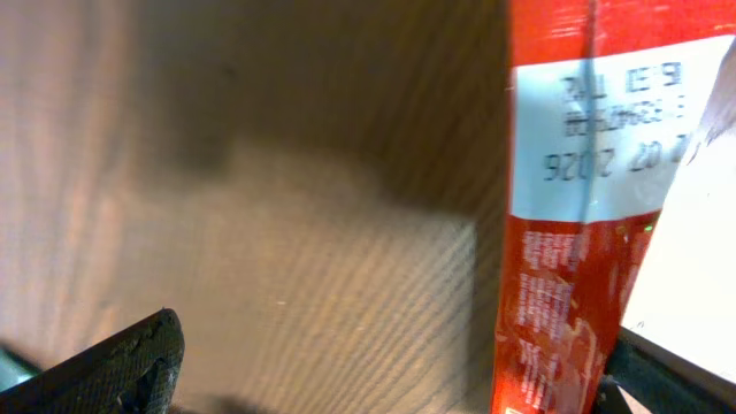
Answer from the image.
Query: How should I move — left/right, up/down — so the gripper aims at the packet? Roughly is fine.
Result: 4 centimetres right / 7 centimetres up.
